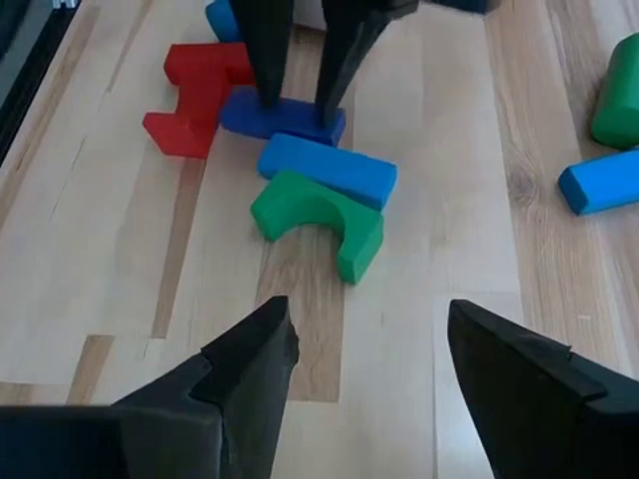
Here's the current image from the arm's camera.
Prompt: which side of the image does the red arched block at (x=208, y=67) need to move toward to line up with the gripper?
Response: right

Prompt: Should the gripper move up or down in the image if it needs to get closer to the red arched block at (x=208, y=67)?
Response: up

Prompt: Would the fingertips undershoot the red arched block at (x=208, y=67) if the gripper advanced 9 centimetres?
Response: Yes

